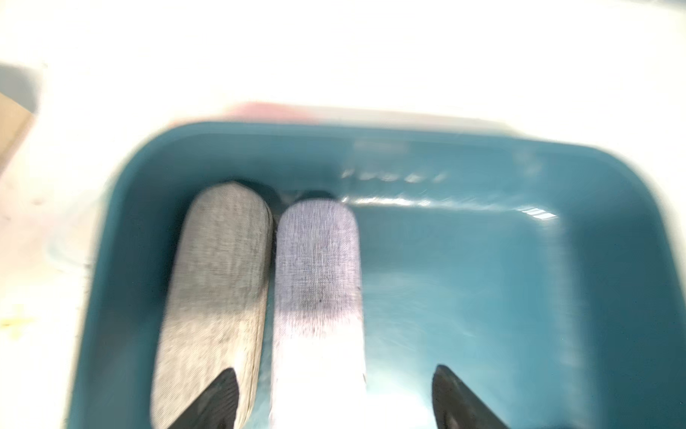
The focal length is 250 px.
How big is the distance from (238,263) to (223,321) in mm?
36

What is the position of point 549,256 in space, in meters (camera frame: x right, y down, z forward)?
(0.183, 0.035, 0.228)

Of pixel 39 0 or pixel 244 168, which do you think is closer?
pixel 244 168

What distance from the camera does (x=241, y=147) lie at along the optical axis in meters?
0.162

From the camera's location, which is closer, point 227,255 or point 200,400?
point 200,400

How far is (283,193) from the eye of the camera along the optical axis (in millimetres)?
209

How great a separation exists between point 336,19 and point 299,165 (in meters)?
0.186

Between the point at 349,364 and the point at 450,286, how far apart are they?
0.345 feet

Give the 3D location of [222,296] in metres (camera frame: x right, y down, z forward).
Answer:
(-0.080, 0.051, 0.164)

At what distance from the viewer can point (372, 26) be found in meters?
0.277

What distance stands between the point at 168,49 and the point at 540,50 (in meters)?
0.393

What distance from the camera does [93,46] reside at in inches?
9.21

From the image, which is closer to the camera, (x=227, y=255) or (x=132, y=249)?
(x=132, y=249)

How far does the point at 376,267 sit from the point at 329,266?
4.8 cm

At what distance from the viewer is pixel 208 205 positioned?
18.0 centimetres

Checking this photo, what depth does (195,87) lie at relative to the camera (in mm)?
237

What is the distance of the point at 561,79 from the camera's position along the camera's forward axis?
0.956ft

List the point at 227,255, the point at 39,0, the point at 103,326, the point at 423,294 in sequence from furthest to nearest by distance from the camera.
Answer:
the point at 39,0 → the point at 423,294 → the point at 227,255 → the point at 103,326

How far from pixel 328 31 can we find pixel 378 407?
326 mm

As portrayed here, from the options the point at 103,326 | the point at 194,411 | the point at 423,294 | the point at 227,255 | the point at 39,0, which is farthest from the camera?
the point at 39,0

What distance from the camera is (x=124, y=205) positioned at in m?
0.136

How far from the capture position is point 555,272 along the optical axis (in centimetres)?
22.6

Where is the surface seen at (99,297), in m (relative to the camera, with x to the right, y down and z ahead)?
(-0.124, 0.040, 0.124)
